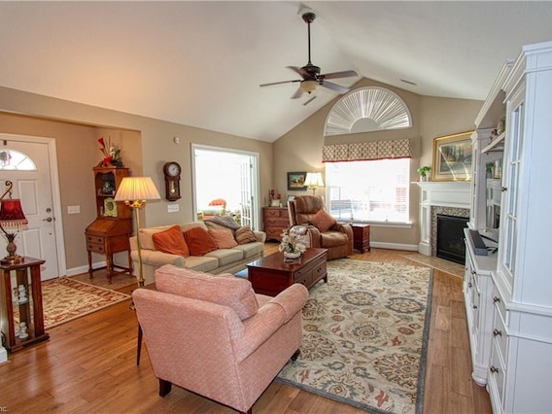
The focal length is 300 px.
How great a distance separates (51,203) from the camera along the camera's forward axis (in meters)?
4.85

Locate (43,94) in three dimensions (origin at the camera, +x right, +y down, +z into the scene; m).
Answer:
(-2.64, -1.27, 3.50)

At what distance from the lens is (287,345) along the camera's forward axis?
7.36 ft

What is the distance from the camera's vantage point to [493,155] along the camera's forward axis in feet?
10.1

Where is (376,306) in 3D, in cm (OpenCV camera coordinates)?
(118, 117, 350)

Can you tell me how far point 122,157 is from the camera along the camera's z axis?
4.83 metres

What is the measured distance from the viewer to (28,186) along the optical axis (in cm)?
459

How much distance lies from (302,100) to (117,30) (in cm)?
390

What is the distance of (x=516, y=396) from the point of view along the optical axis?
1.53m

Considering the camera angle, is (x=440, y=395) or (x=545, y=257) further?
(x=440, y=395)

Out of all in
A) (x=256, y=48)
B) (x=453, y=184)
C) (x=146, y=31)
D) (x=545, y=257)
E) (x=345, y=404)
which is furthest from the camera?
(x=453, y=184)

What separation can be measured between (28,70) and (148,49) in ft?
3.90

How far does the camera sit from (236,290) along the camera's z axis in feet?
5.86

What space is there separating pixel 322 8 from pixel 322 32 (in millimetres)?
888

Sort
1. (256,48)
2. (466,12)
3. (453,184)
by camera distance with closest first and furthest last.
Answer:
(466,12) < (256,48) < (453,184)

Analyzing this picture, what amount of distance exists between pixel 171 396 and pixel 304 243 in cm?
239

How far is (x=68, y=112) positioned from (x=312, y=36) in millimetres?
3338

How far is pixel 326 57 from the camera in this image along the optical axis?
16.3 feet

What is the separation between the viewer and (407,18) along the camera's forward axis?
282 centimetres

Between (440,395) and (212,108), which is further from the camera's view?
(212,108)

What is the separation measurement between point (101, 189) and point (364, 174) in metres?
5.11

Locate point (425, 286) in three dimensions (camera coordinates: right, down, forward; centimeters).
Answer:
(206, 109, 409)

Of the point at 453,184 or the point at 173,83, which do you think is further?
the point at 453,184
